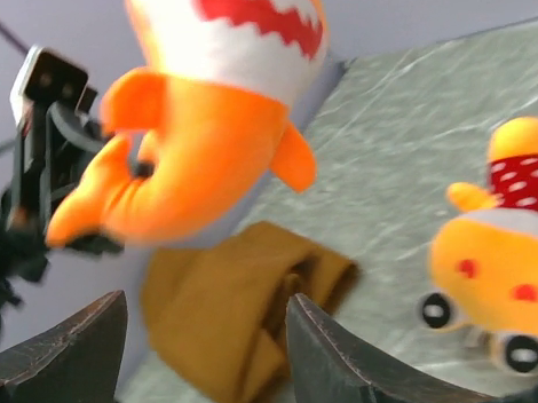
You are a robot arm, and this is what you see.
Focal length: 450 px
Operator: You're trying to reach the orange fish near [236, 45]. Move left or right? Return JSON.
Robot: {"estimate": "right"}
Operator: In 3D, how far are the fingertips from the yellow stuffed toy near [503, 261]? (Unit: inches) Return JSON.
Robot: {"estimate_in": 10.5}
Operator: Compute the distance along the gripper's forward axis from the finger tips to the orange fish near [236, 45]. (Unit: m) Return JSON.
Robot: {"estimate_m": 0.130}
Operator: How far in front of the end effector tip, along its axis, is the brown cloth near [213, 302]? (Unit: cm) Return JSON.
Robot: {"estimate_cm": 22.5}
